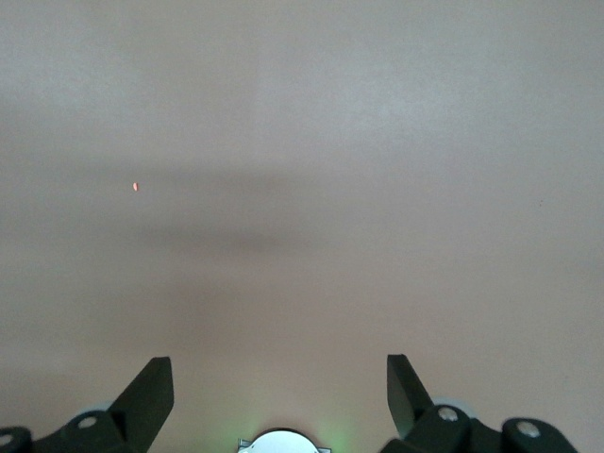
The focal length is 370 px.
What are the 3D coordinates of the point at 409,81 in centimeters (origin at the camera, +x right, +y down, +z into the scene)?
(15.8, -22.1, 54.8)

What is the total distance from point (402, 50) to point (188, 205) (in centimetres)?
41.4

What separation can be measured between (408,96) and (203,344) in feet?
1.820

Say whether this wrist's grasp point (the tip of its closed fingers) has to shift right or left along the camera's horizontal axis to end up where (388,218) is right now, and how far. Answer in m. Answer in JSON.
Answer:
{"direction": "right", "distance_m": 0.149}

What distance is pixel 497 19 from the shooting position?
52.2 cm

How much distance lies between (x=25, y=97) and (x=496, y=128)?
74.3cm

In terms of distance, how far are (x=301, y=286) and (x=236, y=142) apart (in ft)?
0.870

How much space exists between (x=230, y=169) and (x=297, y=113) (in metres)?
0.139

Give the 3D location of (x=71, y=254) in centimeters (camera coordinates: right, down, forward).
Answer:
(-41.3, 4.7, 64.1)

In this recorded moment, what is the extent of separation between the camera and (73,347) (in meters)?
0.689

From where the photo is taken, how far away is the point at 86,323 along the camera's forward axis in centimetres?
67.4

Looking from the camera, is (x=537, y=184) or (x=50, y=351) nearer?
(x=537, y=184)

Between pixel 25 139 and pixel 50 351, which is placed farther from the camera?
pixel 50 351

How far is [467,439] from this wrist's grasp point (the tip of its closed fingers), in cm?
8.7

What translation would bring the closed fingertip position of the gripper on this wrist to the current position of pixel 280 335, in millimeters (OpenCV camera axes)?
(-32, 136, 500)

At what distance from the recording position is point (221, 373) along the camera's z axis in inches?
27.13

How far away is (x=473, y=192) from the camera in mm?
586

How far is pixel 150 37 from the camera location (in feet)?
1.795

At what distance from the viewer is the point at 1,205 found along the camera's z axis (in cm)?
62.3

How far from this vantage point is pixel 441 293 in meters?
0.631

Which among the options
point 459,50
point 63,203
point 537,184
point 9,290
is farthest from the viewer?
point 9,290

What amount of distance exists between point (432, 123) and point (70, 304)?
27.77 inches

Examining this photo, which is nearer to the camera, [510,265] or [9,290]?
[510,265]

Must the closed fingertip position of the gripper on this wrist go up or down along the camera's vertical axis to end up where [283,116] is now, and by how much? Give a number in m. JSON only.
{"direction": "up", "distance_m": 0.233}

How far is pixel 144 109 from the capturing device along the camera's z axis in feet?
1.882

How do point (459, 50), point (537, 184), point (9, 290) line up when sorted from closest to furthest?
point (459, 50)
point (537, 184)
point (9, 290)

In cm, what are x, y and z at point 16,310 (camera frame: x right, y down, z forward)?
(-53.5, 15.3, 67.3)
